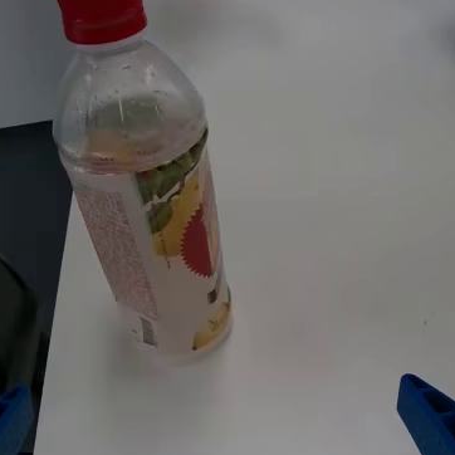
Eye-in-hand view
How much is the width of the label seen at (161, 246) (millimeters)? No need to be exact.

Roughly 62 mm.

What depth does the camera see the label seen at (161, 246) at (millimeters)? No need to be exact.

It's 230 mm away.

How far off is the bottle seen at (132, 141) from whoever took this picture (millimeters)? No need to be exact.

About 192 mm.

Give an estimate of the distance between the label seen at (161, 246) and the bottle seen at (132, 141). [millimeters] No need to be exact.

Around 56 mm, point to point.

